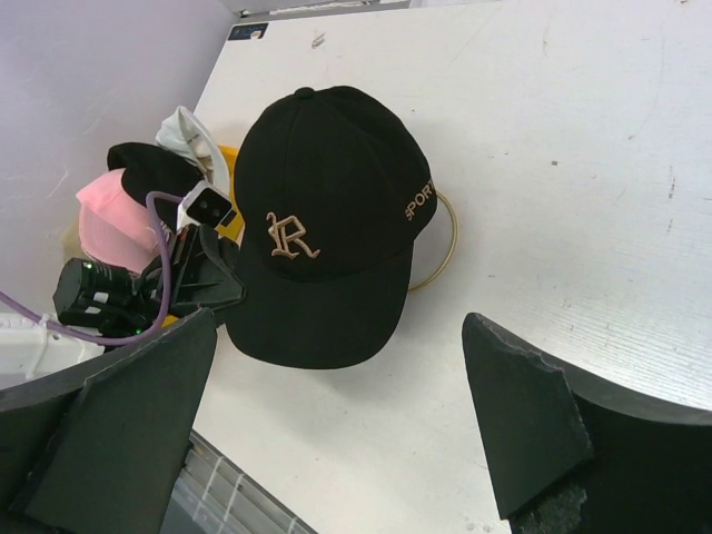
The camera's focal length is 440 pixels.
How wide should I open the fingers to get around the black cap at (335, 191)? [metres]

0.151

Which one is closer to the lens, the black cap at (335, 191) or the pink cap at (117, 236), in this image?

black cap

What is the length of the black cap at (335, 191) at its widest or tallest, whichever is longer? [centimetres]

23.6

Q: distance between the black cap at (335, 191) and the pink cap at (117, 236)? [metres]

0.410

